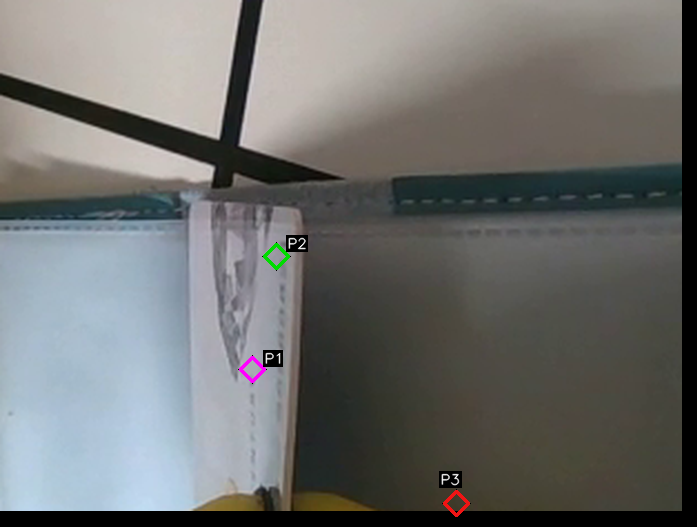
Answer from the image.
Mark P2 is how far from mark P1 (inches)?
0.6 inches
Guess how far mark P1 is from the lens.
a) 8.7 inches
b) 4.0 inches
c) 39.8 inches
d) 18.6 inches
b)
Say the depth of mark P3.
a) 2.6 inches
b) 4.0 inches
b)
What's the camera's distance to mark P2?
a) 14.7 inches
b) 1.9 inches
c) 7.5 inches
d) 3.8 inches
d)
